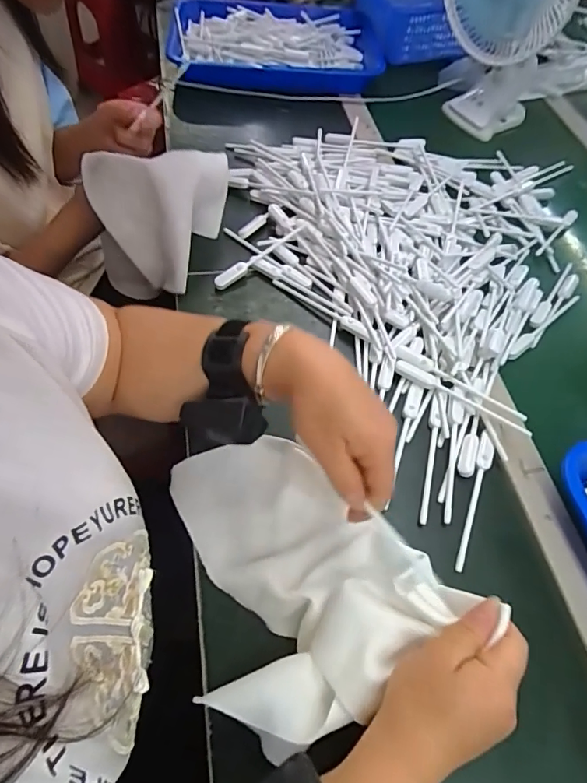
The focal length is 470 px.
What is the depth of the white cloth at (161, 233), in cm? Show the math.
Edges: (150, 158), (150, 300)
Real size ~ 16.4 cm
Size in pixels = 300 - 158 = 142 px
Depth = focal length * real size / size in pixels = 470 * 16.4 / 142 = 54.3 cm
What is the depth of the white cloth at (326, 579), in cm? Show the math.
Edges: (171, 472), (398, 661)
Real size ~ 23.1 cm
Size in pixels = sqrt((398 - 171)**2 + (661 - 472)**2) = 295 px
Depth = focal length * real size / size in pixels = 470 * 23.1 / 295 = 36.8 cm
